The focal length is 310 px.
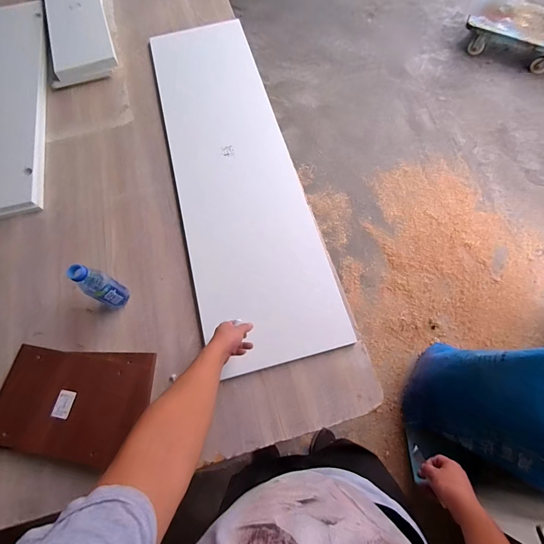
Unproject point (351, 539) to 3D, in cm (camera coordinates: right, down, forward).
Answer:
(7.7, 25.9, 29.9)

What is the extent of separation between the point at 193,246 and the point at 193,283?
116 millimetres

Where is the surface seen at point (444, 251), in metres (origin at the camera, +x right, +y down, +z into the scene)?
(0.940, -0.114, 1.688)

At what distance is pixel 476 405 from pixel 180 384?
1096 mm

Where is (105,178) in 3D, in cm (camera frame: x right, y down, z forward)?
(-57.5, -32.4, 106.9)

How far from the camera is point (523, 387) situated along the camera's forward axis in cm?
91.6

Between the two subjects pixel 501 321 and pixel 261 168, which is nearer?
pixel 261 168

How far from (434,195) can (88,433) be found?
6.415 ft

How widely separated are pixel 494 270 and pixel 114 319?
1789 millimetres

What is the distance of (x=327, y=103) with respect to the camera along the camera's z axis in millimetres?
2236

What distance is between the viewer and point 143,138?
1117 mm

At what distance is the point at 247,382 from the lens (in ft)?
2.604

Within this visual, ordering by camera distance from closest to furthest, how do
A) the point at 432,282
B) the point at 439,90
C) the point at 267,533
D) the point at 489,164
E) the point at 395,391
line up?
the point at 267,533 → the point at 395,391 → the point at 432,282 → the point at 489,164 → the point at 439,90

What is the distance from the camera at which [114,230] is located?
0.981 metres

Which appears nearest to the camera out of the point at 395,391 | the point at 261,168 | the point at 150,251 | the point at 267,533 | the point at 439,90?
the point at 267,533

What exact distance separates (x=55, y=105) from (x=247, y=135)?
0.834 metres

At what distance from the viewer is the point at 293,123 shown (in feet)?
6.945

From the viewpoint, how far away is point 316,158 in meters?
1.971

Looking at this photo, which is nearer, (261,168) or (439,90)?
(261,168)

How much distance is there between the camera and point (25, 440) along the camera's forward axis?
75.1cm

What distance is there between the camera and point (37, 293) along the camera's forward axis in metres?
0.897

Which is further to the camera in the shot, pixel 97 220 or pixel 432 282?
pixel 432 282

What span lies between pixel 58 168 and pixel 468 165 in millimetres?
2171
